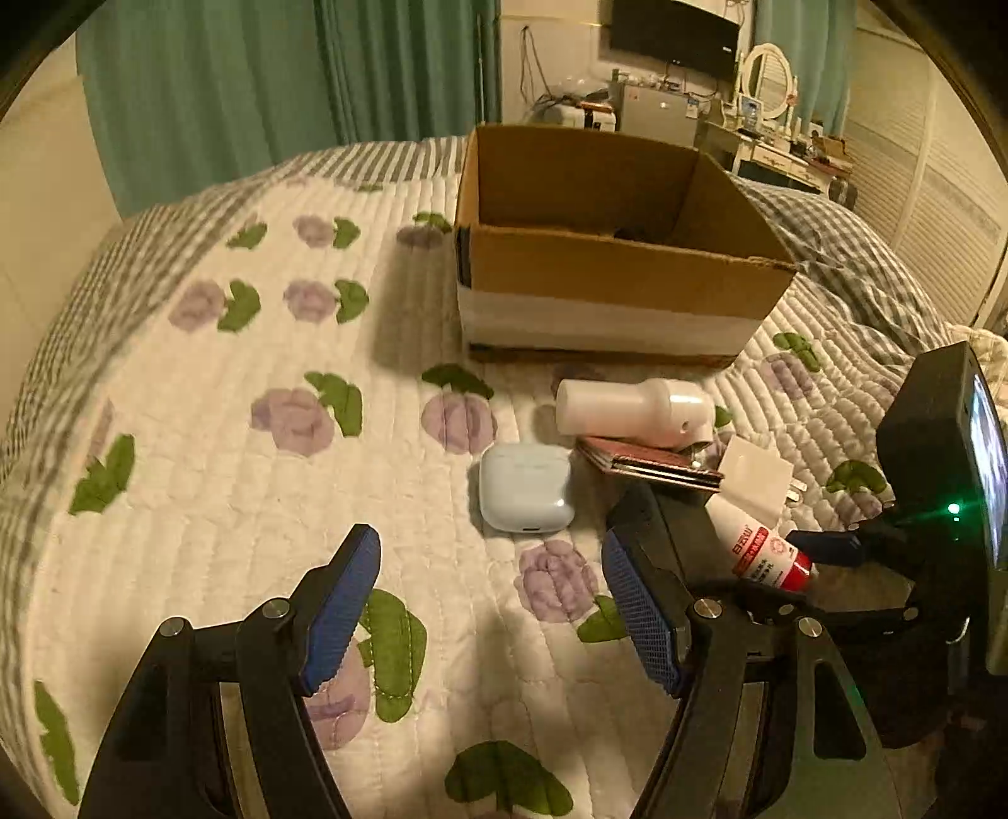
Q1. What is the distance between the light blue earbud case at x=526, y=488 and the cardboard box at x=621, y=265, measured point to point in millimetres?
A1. 127

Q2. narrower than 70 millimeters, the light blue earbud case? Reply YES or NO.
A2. YES

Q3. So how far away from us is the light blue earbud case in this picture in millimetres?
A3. 186

